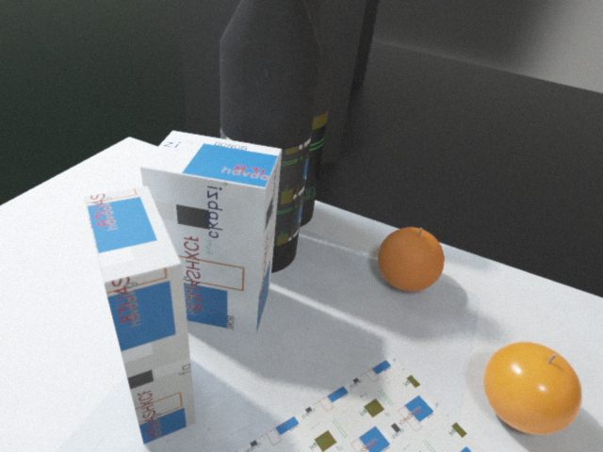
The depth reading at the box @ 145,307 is 245mm.
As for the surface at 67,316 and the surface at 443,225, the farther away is the surface at 443,225.
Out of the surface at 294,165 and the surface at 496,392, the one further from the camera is the surface at 294,165.
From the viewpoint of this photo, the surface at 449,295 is 488mm away.
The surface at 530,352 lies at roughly 352mm from the camera.
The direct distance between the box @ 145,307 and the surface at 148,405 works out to 98mm.
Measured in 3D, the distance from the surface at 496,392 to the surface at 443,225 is 1793mm.
